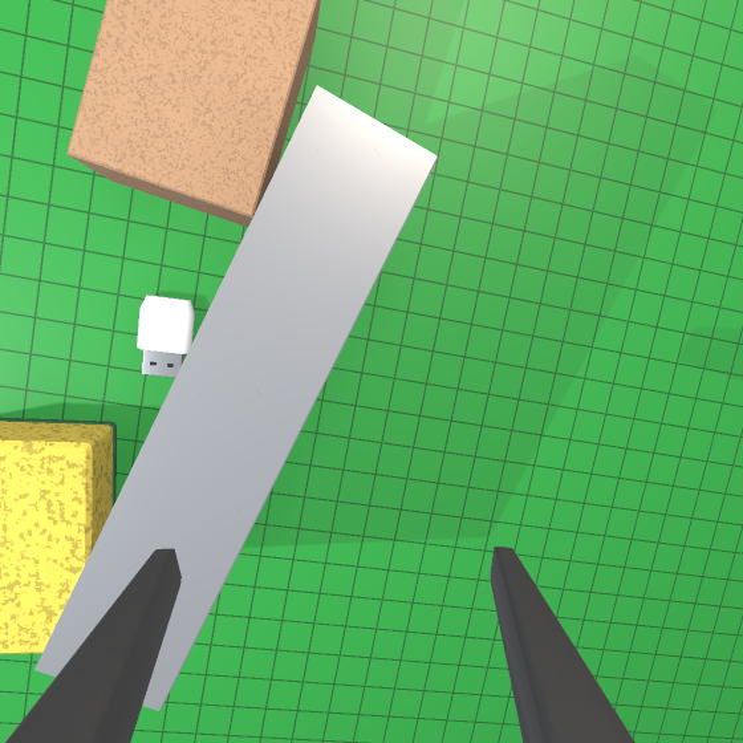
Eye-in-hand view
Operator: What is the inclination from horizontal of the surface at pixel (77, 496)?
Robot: 0°
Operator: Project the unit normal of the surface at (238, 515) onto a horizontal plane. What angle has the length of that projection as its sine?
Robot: 0°
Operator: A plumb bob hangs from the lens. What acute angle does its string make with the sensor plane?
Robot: 78°
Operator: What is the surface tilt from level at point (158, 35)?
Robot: 0°
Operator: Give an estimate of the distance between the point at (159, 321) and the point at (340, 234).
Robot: 13 cm
